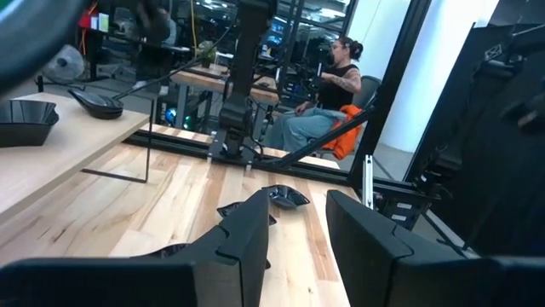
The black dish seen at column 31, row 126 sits 31.0 cm from the camera.
